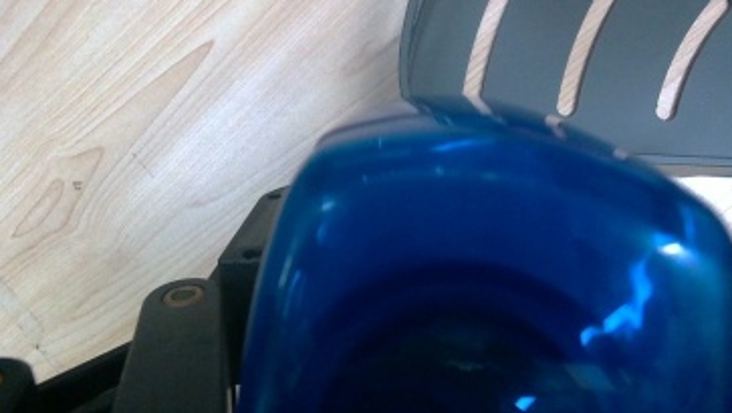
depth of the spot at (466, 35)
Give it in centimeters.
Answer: 18.8
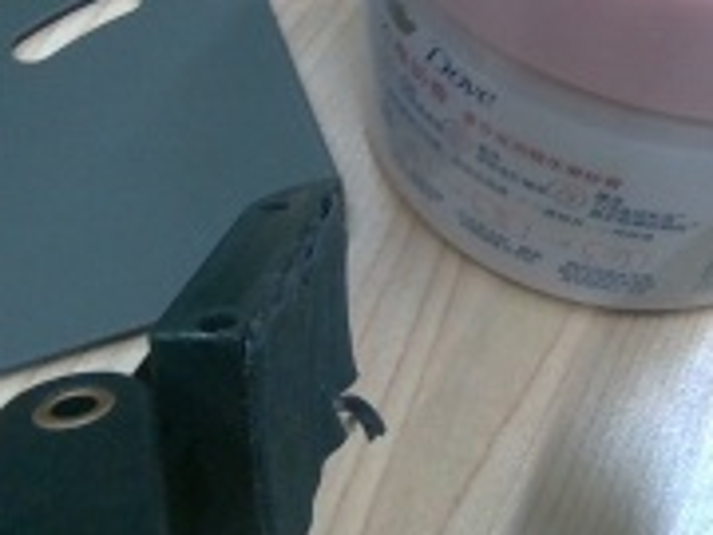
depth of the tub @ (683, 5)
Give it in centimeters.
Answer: 8.5
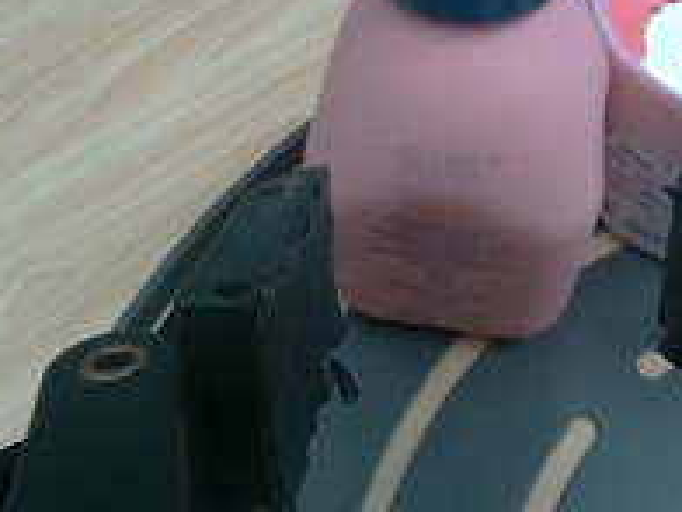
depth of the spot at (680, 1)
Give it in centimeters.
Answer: 18.6
